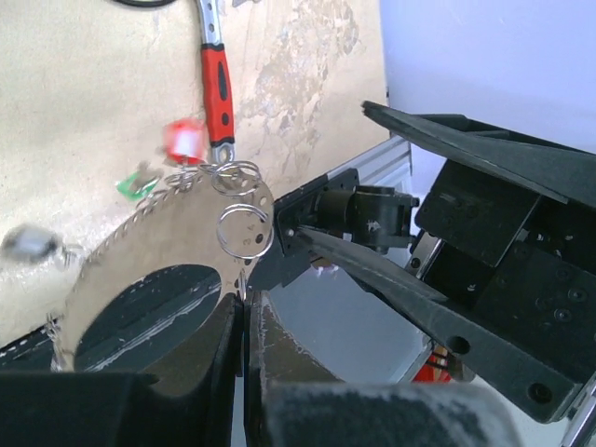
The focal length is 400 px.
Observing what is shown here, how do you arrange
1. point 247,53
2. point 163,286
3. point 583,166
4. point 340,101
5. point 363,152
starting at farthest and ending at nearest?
1. point 363,152
2. point 340,101
3. point 247,53
4. point 163,286
5. point 583,166

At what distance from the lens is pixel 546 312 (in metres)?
0.176

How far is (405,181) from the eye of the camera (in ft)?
2.701

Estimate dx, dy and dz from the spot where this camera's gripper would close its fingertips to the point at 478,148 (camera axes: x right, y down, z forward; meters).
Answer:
(0.087, -0.054, 0.012)

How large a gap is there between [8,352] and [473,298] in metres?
0.365

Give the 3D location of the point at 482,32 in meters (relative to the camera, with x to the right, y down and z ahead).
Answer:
(0.290, -0.302, 0.653)

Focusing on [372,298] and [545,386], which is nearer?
[545,386]

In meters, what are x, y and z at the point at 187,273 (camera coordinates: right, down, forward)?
(-0.128, 0.057, 0.454)

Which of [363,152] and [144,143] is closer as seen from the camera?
[144,143]

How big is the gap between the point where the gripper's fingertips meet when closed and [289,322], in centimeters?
47.4

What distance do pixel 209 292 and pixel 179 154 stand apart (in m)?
0.168

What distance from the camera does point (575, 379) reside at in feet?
0.537

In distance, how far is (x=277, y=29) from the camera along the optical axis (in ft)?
1.688

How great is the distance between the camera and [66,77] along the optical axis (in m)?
0.332

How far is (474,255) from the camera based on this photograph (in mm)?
199

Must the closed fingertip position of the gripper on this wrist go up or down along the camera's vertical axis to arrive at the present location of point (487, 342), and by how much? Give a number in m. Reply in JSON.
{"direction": "down", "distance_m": 0.024}

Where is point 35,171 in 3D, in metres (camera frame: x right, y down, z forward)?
(-0.224, -0.044, 0.324)

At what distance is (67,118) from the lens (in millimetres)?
338

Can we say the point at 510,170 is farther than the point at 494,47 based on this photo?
No

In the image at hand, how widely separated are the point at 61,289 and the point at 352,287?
0.491 m

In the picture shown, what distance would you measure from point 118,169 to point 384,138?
0.510 meters

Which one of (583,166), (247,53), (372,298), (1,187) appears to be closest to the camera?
(583,166)

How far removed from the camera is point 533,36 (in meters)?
0.617

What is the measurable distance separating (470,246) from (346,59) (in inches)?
20.06

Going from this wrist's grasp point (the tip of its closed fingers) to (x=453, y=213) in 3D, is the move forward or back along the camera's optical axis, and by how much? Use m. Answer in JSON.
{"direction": "forward", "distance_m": 0.061}

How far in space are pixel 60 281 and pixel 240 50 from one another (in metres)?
0.322

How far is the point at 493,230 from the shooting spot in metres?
0.194
